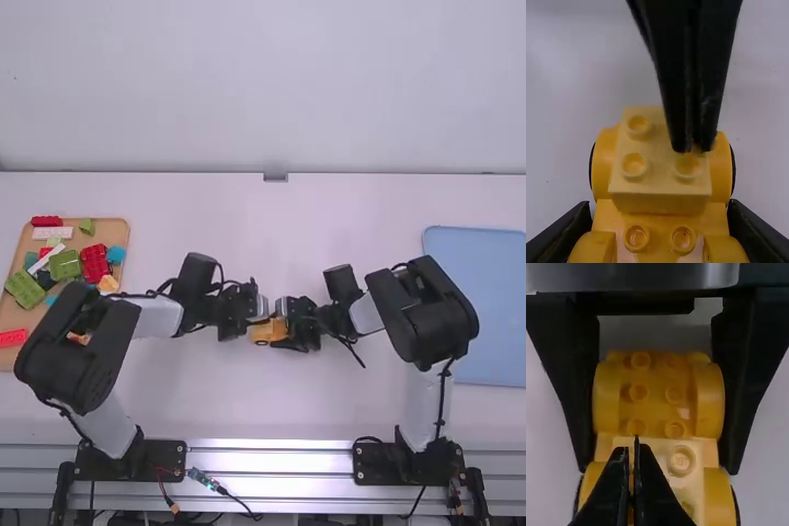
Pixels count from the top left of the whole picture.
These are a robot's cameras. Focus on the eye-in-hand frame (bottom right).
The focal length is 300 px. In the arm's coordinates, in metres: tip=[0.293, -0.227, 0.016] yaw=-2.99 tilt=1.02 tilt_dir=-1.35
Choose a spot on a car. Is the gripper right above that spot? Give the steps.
Car: pixel (660, 403)
Where the gripper would land: (642, 489)
Gap right in the picture: about 0.012 m
Gap up in the picture: about 0.030 m
Picture right, in the arm's axes = (cos(yaw), sin(yaw)) = (cos(-2.99), sin(-2.99)) = (-0.989, -0.151)
Picture up, in the arm's axes = (-sin(yaw), cos(yaw)) = (0.151, -0.989)
Move = gap right * picture right + gap up * picture up = 0.012 * (-0.989, -0.151) + 0.030 * (0.151, -0.989) = (-0.007, -0.031) m
New position = tip + move = (0.293, -0.227) + (-0.007, -0.031) = (0.286, -0.258) m
Distance to move = sqrt((-0.007)^2 + (-0.031)^2) = 0.032 m
Lined up (within 0.02 m)? 0.032 >= 0.02, so no
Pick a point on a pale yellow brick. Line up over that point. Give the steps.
Pale yellow brick: pixel (679, 457)
Where the gripper would land: (642, 489)
Gap right in the picture: about 0.017 m
Gap up in the picture: about 0.006 m
Picture right, in the arm's axes = (cos(yaw), sin(yaw)) = (cos(-2.99), sin(-2.99)) = (-0.989, -0.151)
Picture up, in the arm's axes = (-sin(yaw), cos(yaw)) = (0.151, -0.989)
Move = gap right * picture right + gap up * picture up = 0.017 * (-0.989, -0.151) + 0.006 * (0.151, -0.989) = (-0.016, -0.009) m
New position = tip + move = (0.293, -0.227) + (-0.016, -0.009) = (0.277, -0.236) m
Distance to move = sqrt((-0.016)^2 + (-0.009)^2) = 0.018 m
Lined up before the move (within 0.02 m)? 0.018 < 0.02, so yes
